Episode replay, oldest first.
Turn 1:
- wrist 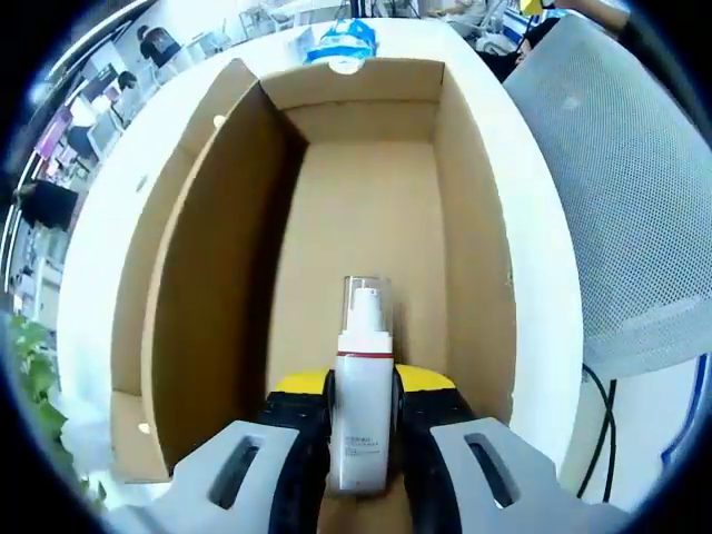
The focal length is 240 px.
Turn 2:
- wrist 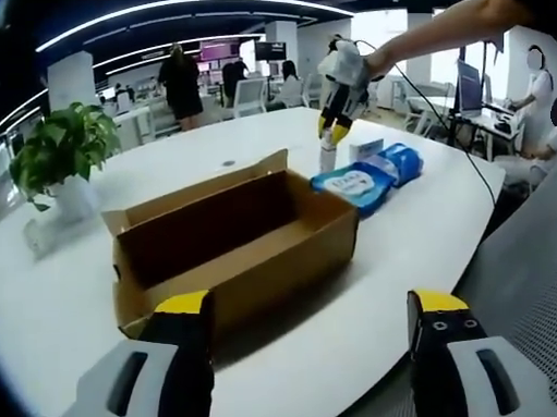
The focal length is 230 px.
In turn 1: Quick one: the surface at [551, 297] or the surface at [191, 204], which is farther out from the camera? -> surface at [551, 297]
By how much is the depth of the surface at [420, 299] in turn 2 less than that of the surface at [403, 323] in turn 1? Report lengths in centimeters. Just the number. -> 6.6
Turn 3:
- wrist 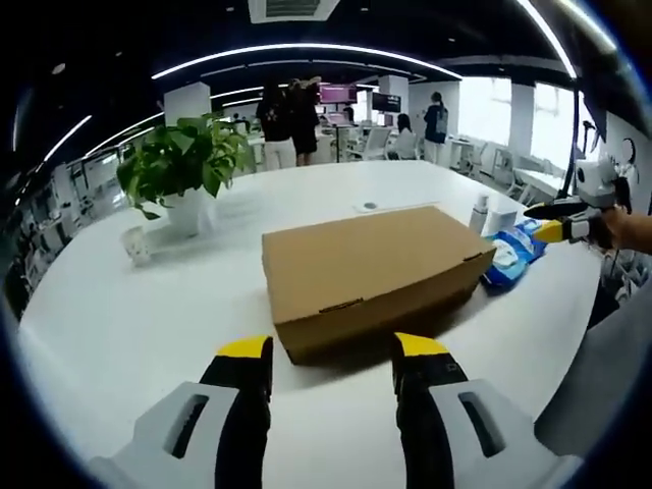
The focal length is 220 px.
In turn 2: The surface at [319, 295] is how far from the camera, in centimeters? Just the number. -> 27.0
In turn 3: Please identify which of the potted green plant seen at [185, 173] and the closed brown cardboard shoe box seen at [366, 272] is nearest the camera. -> closed brown cardboard shoe box
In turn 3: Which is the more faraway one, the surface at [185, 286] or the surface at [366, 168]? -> surface at [366, 168]
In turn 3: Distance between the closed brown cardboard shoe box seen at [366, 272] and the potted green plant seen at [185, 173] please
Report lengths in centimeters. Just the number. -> 41.6
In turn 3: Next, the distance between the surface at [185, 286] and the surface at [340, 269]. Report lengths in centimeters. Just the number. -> 30.1
